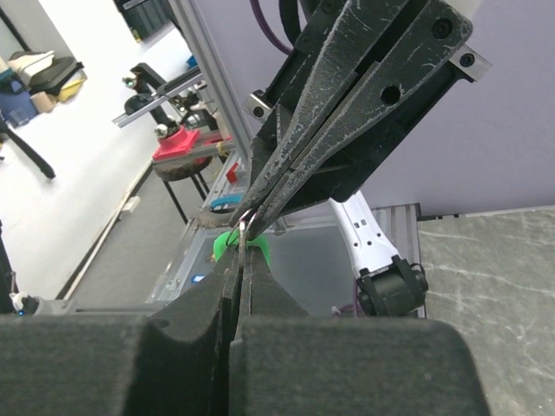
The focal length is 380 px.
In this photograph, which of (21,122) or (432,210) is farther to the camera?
(21,122)

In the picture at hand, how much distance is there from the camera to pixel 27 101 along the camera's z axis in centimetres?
237.9

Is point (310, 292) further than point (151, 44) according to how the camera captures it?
No

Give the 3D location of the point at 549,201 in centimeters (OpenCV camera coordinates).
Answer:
(51.4, -1.2, 73.2)

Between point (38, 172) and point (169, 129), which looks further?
point (38, 172)

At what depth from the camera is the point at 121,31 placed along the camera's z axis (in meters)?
3.302

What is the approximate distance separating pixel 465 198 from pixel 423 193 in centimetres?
7.9

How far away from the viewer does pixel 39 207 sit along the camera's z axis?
2.301 m

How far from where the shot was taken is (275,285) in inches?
3.98

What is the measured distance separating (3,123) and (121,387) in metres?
2.739

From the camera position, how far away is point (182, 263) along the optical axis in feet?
3.010

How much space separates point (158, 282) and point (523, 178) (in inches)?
31.43

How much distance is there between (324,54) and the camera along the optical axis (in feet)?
0.508

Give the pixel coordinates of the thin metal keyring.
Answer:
(242, 224)

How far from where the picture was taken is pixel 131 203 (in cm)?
304.2

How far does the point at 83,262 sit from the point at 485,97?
2.621 meters

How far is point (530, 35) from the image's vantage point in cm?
56.6

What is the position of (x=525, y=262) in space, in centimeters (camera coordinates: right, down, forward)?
(40.3, 8.8, 63.0)
